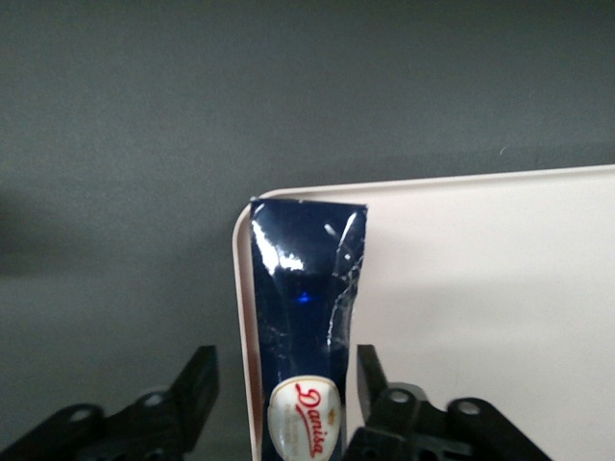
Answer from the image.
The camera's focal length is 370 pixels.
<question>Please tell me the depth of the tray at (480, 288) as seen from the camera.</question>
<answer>Approx. 0.282 m</answer>
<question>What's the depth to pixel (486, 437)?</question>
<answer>Approx. 0.091 m</answer>
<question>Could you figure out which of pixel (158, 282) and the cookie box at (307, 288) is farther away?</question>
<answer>Pixel (158, 282)</answer>
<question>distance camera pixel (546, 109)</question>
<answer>Approx. 0.278 m</answer>
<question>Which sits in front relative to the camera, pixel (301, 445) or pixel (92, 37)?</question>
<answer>Pixel (301, 445)</answer>
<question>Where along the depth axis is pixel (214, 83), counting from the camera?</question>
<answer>Approx. 0.263 m</answer>
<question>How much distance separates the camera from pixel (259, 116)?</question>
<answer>Approx. 0.266 m</answer>
